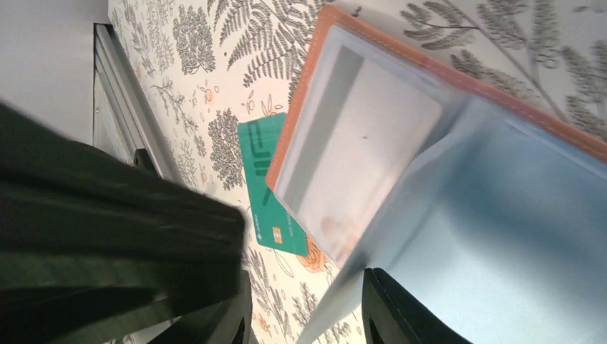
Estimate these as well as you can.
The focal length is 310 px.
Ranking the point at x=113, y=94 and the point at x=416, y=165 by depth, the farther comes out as the point at x=113, y=94.
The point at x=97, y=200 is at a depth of 48 mm.
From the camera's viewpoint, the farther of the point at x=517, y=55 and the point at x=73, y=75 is the point at x=73, y=75.
